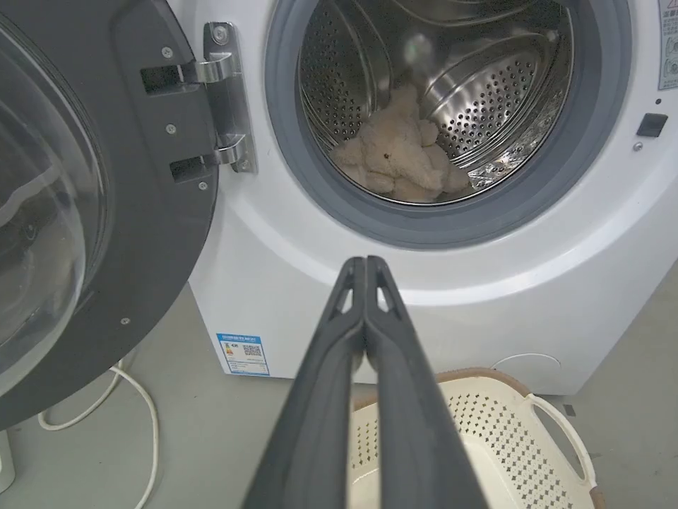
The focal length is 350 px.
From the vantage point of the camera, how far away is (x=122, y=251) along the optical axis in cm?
31.7

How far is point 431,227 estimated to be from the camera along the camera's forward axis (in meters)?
0.415

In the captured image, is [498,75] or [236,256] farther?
[498,75]

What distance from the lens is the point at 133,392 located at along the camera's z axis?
0.635m

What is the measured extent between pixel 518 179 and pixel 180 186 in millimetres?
371

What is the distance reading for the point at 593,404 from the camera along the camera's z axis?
1.864ft

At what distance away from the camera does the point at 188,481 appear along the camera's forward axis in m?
0.520

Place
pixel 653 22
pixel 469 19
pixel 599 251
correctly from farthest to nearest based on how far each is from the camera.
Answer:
pixel 469 19 > pixel 599 251 > pixel 653 22

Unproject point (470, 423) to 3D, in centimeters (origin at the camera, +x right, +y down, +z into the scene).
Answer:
(19.9, 26.0, 51.7)

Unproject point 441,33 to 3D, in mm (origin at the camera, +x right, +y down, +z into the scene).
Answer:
(181, -399, 590)

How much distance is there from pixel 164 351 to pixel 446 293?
1.807 ft

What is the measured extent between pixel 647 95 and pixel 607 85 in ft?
0.144

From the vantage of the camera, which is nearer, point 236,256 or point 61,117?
point 61,117

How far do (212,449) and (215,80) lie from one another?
0.523 metres

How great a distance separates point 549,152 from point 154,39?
0.390 m

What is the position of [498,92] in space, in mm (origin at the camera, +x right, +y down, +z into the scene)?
(311, -318, 636)

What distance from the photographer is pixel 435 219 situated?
1.418 ft

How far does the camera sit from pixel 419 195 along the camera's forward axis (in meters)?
0.601

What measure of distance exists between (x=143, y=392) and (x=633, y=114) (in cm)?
79.5

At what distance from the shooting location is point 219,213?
1.329 ft

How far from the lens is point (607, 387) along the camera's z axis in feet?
1.939

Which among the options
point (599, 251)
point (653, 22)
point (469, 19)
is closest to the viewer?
point (653, 22)
